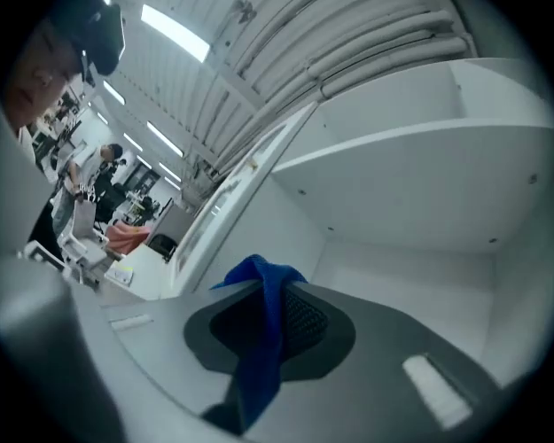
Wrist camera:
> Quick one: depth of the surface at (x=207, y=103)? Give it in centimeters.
About 139.0cm.
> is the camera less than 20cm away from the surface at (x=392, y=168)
Yes.
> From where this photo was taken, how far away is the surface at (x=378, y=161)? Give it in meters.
About 0.109m.
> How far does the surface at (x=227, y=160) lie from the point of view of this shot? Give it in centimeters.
About 209.7cm.
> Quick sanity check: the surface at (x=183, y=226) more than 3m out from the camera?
No.
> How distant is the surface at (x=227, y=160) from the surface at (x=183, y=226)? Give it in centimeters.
About 137.4cm.
